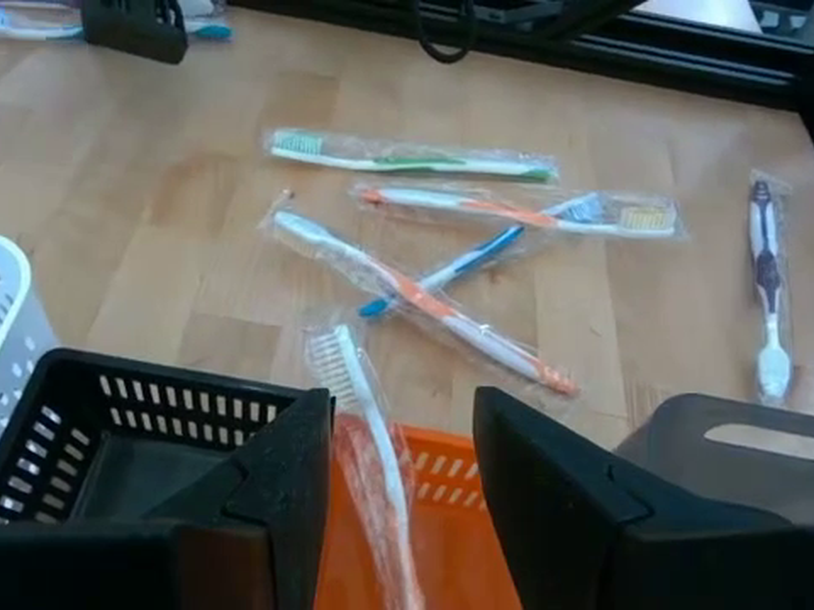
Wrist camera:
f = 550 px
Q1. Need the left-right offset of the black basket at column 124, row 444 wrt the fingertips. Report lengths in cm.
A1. Close to 11.1 cm to the left.

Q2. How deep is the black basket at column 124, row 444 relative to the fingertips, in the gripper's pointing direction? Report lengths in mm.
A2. Close to 114 mm.

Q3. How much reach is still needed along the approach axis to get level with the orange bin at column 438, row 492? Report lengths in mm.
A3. It's 98 mm.

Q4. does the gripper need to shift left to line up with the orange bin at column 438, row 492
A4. no

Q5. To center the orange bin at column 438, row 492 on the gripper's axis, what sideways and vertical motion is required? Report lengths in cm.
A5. You'd move 2.8 cm to the right and 9.8 cm down.

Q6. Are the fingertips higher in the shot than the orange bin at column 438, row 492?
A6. Yes.

